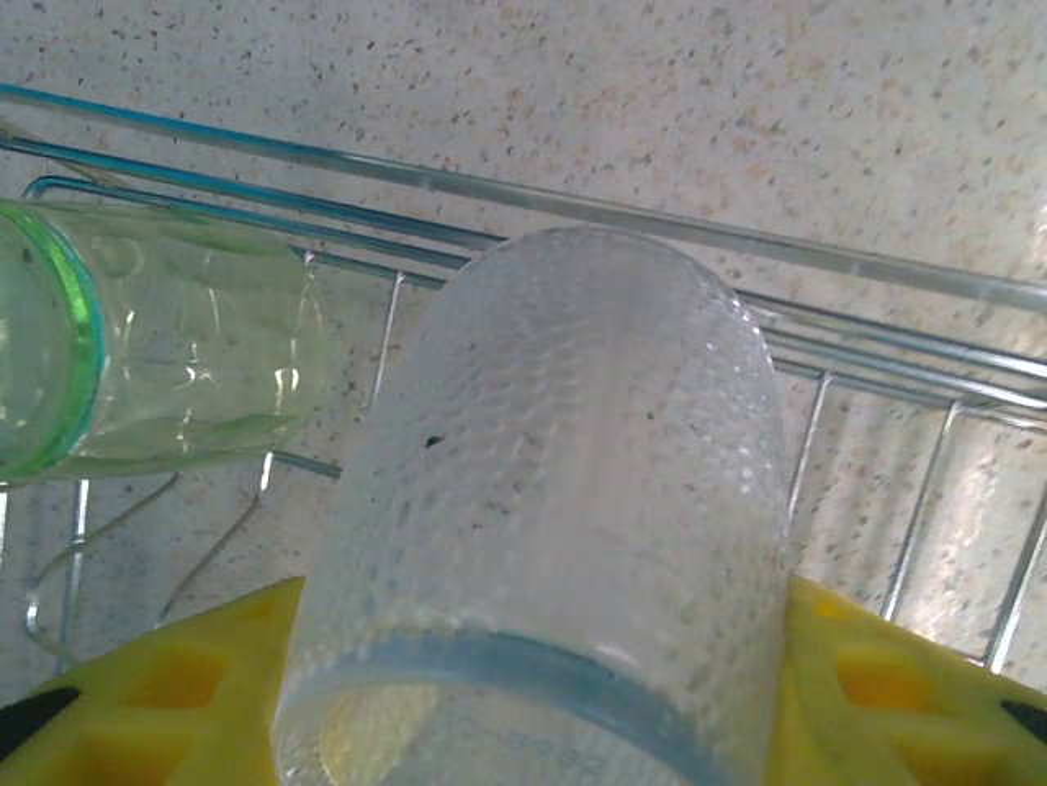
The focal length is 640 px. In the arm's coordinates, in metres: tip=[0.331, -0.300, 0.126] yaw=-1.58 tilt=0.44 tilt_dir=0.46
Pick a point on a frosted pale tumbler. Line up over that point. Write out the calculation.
Frosted pale tumbler: pixel (543, 601)
Where the gripper would land: (607, 470)
Error right in the picture ≈ 0.009 m, after correcting for the viewing angle (in raw pixels, the point is left of the landing spot)
Error up in the picture ≈ 0.018 m, after correcting for the viewing angle (in raw pixels, the point is below the landing spot)
Picture right, in the arm's axes = (cos(yaw), sin(yaw)) = (cos(-1.58), sin(-1.58)) = (-0.009, -1.000)
Picture up, in the arm's axes = (-sin(yaw), cos(yaw)) = (1.000, -0.009)
Move = error right × picture right + error up × picture up = 0.009 × (-0.009, -1.000) + 0.018 × (1.000, -0.009) = (0.018, -0.009) m
New position = tip + move = (0.331, -0.300) + (0.018, -0.009) = (0.349, -0.309) m
Length of the move = √(0.018² + (-0.009)²) = 0.02012 m
Lined up already (within 0.02 m)? 0.02012 ≥ 0.02, so no
